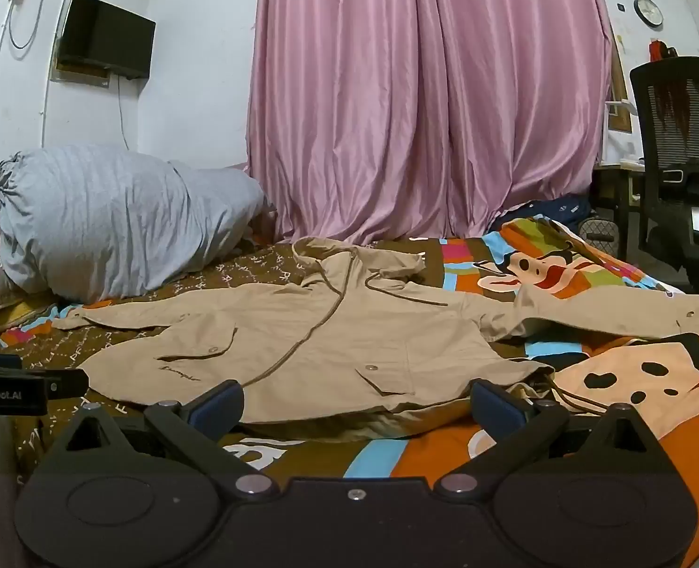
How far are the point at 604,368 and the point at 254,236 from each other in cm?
154.1

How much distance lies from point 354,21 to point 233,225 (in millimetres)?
1008

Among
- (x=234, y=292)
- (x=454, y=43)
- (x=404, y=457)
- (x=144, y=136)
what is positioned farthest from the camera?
(x=144, y=136)

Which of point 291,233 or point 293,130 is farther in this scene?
point 291,233

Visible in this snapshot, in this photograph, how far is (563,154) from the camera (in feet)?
4.260

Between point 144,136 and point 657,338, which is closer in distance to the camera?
point 657,338

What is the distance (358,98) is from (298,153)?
1.145 ft

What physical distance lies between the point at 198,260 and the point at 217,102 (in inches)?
41.90

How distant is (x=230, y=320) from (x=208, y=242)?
514mm

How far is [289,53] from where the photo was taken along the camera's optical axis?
132.8cm

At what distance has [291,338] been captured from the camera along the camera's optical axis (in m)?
0.534

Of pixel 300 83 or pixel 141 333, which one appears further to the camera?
pixel 300 83

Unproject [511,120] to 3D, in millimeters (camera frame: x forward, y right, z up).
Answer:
(1268, 682, 703)

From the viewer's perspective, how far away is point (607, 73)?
1.058 metres

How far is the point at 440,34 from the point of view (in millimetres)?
1201

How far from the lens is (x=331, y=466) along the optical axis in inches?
8.94

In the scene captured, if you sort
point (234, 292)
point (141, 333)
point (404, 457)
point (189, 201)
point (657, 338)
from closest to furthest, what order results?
point (404, 457) < point (657, 338) < point (141, 333) < point (234, 292) < point (189, 201)

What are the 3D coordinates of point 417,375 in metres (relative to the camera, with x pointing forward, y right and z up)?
(0.382, 0.077, -0.103)

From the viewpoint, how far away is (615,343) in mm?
370

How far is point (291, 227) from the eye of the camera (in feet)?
5.203

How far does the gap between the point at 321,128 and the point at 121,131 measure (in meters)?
1.225

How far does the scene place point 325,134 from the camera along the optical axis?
1.360 m

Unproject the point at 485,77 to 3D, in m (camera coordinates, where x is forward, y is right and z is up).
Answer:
(1.256, 0.583, 0.908)
